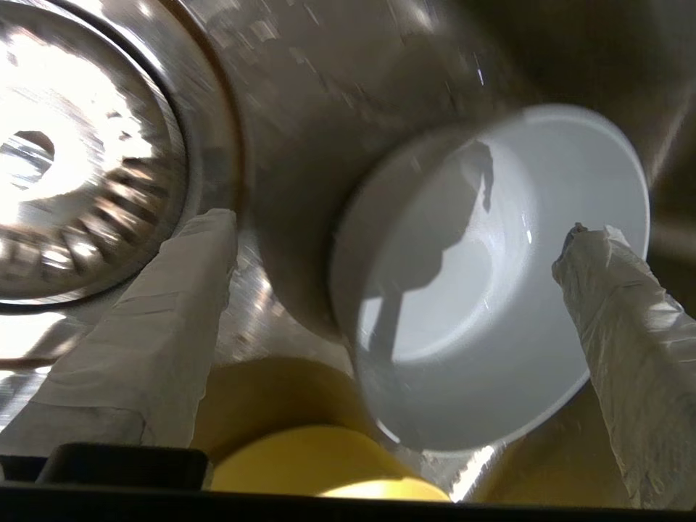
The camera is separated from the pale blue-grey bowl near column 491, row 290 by 0.21m.
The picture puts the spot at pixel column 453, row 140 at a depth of 0.18m.
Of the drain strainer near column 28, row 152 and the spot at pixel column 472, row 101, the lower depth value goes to the drain strainer near column 28, row 152.
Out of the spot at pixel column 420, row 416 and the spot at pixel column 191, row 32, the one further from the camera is the spot at pixel column 420, row 416.
